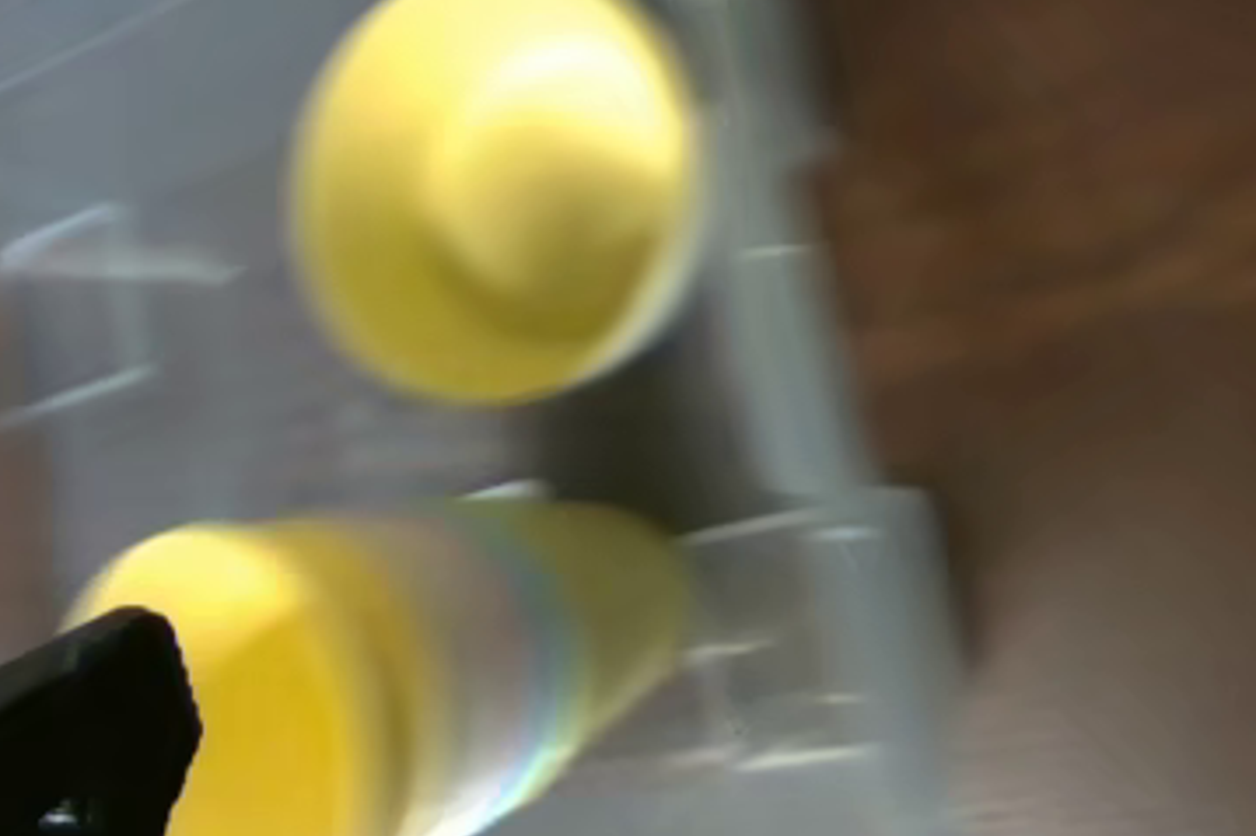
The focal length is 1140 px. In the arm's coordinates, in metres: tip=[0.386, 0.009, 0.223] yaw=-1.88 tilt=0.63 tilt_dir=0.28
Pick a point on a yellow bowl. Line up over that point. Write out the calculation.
Yellow bowl: at (495, 162)
Spot straight below the gripper: (1037, 501)
Gap right in the picture ≈ -0.154 m
Gap up in the picture ≈ 0.099 m
Picture right, in the arm's axes = (cos(yaw), sin(yaw)) = (cos(-1.88), sin(-1.88)) = (-0.304, -0.953)
Picture up, in the arm's axes = (-sin(yaw), cos(yaw)) = (0.953, -0.304)
Move = gap right × picture right + gap up × picture up = -0.154 × (-0.304, -0.953) + 0.099 × (0.953, -0.304) = (0.141, 0.117) m
Goal = tip + move = (0.386, 0.009) + (0.141, 0.117) = (0.527, 0.126) m
Distance to move = √(0.141² + 0.117²) = 0.183 m
Already lined up (within 0.02 m)? 0.183 ≥ 0.02, so no
